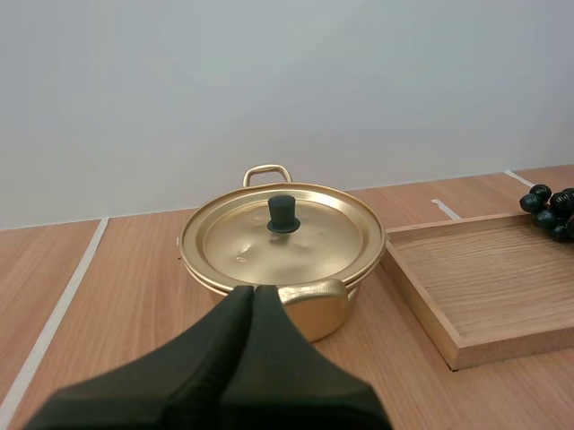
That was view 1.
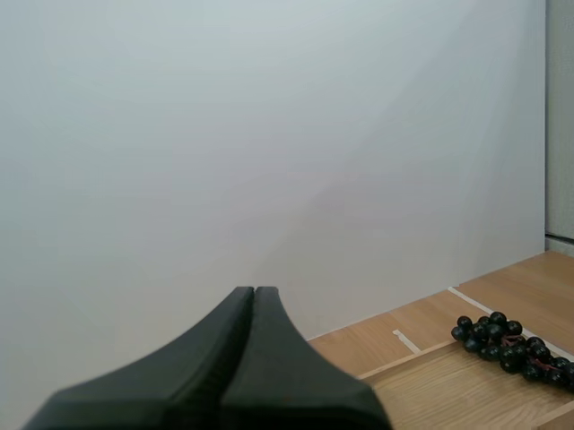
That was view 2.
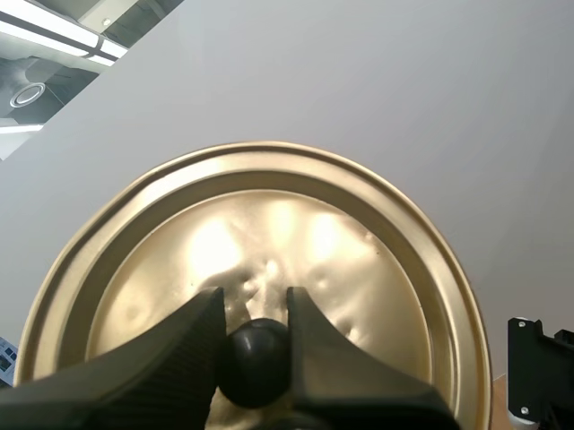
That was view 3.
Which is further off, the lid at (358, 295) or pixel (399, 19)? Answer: Pixel (399, 19)
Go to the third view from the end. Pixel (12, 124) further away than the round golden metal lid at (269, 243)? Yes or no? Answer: Yes
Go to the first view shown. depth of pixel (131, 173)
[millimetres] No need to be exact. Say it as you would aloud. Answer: Four hundred forty-six millimetres
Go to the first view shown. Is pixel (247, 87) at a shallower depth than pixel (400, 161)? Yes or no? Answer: Yes
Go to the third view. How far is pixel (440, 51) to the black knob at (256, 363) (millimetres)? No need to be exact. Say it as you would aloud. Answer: Four hundred seventy-six millimetres
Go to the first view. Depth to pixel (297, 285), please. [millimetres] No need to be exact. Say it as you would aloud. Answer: Two hundred thirty-one millimetres
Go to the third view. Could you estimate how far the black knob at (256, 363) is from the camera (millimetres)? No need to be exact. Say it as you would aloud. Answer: One hundred eleven millimetres
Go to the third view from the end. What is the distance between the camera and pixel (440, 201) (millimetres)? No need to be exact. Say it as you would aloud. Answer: Four hundred eighty-three millimetres
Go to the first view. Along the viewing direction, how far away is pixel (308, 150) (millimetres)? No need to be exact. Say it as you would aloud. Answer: Four hundred seventy-seven millimetres
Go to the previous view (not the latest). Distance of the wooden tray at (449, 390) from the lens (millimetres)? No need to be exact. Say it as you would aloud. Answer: Four hundred fifty-five millimetres
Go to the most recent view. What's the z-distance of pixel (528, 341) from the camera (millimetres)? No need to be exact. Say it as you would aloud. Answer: Four hundred millimetres
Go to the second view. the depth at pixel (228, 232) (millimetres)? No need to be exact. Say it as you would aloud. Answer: Five hundred forty millimetres
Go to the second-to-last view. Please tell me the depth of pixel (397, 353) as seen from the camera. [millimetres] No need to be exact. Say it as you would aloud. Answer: Five hundred fifty-two millimetres
